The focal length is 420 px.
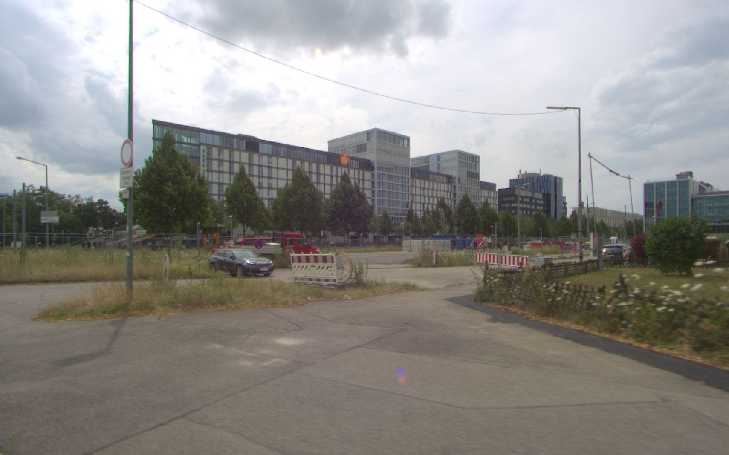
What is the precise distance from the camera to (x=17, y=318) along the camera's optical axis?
8.96 metres

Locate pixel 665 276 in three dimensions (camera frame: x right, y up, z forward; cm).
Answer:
(1059, -167, 1460)

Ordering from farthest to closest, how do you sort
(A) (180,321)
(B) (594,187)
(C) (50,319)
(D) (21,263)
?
(B) (594,187), (D) (21,263), (C) (50,319), (A) (180,321)

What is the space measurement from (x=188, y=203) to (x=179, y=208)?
4.40ft

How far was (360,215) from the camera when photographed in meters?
71.4

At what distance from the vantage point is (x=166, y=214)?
52239 mm

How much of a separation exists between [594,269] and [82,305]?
18.7 meters

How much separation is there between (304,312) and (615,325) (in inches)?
219

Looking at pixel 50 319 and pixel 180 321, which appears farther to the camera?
pixel 50 319

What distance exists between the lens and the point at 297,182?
218 feet

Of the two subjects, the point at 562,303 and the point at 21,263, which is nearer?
the point at 562,303

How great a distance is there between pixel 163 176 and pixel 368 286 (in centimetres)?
4489

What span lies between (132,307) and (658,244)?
1660cm

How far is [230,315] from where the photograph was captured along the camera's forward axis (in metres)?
8.25

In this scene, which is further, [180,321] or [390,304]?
[390,304]

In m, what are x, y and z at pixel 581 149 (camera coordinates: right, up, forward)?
(9.29, 3.20, 17.99)

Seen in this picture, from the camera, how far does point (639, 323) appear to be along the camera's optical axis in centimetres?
581

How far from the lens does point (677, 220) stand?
14.5 meters

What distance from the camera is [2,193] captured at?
74.6 meters

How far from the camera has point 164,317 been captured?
7914 millimetres

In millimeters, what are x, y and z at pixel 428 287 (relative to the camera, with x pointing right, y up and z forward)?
(2450, -2199, 15906)

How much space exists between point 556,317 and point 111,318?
8.64 metres

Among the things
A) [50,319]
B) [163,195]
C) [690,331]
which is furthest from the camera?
[163,195]
